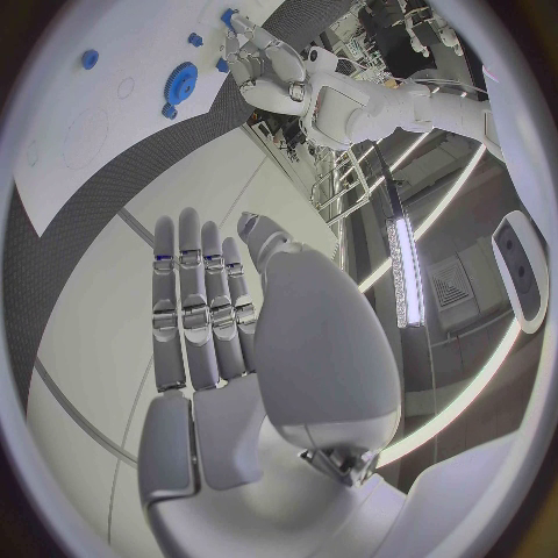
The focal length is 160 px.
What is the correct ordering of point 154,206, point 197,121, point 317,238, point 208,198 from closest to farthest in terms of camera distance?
point 197,121 → point 154,206 → point 208,198 → point 317,238

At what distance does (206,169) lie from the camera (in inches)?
41.00

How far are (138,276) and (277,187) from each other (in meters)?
1.236

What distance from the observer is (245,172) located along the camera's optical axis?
1.236 metres

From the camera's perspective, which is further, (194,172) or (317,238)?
(317,238)

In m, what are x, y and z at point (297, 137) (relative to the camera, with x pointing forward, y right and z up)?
(1.681, 0.292, 1.444)

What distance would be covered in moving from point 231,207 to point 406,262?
1.257 metres

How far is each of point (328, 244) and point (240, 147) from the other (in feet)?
3.554

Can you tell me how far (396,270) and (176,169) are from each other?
4.538 feet

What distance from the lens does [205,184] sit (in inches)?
42.20

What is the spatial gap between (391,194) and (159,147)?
0.851 metres

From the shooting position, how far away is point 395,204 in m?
0.550

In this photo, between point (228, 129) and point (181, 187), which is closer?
point (228, 129)

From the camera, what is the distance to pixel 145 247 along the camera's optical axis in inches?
31.39

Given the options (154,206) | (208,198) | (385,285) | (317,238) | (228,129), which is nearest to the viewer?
(228,129)

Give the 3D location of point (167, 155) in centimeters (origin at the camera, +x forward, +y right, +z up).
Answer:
(29.7, -26.8, 25.2)

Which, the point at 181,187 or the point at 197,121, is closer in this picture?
the point at 197,121

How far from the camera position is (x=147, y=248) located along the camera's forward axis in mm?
798

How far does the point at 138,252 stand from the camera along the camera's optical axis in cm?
77.7

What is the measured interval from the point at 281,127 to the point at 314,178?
1.776 metres

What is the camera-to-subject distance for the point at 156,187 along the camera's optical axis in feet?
2.646

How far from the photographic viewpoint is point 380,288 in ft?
7.059

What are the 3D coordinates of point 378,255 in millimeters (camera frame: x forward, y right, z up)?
(2199, 1679, 315)
